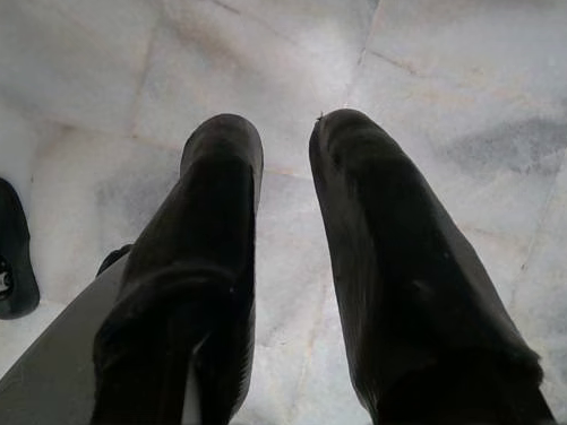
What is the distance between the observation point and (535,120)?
64.3cm

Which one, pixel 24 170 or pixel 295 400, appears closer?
pixel 24 170

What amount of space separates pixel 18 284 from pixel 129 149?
23.2 cm

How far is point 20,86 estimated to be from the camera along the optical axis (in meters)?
0.594

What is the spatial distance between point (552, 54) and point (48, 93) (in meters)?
0.703

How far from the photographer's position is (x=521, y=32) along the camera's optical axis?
2.044 feet

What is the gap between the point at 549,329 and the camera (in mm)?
691

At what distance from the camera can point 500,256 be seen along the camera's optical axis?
67.0 cm

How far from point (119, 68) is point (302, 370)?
0.497 meters

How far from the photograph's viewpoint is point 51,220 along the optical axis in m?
0.624

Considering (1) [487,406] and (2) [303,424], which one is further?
(2) [303,424]

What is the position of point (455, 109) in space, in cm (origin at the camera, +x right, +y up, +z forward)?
(24.2, 14.7, 63.3)

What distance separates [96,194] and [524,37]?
0.637m

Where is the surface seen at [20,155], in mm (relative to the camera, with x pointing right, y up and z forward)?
(-361, 79, 608)

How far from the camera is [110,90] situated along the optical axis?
0.601 metres

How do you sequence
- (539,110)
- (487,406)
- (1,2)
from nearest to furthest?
(487,406) < (1,2) < (539,110)

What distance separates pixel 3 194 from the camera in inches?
23.47

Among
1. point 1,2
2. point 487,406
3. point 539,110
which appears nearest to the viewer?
point 487,406

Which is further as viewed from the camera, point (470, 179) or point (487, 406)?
point (470, 179)

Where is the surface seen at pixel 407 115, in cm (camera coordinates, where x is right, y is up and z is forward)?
(17.4, 13.6, 63.0)

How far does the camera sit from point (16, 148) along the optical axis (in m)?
0.606

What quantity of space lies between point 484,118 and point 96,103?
21.29 inches

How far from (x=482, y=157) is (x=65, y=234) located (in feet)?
1.966
